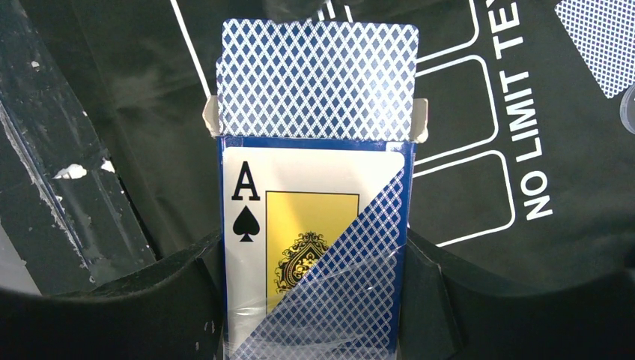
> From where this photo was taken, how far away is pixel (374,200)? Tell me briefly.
Approximately 0.11 m.
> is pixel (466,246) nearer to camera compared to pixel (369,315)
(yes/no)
No.
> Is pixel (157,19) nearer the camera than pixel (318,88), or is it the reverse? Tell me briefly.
Pixel (318,88) is in front.
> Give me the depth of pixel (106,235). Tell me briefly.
Depth: 0.30 m.
